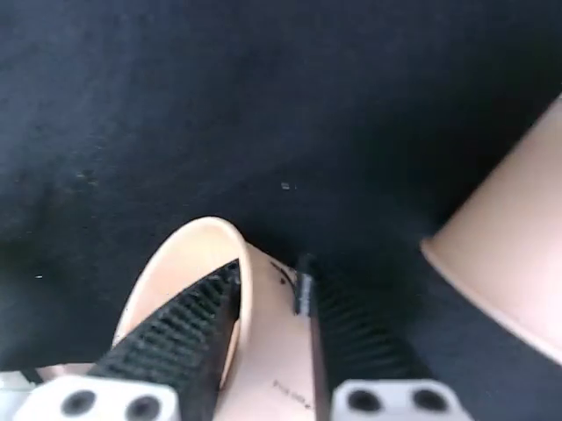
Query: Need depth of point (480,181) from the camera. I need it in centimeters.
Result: 15.2 cm
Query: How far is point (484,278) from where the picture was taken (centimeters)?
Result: 11.1 cm
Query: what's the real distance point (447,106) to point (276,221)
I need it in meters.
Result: 0.076 m
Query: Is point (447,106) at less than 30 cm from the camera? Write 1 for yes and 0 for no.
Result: 1
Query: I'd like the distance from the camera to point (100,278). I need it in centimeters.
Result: 17.9 cm
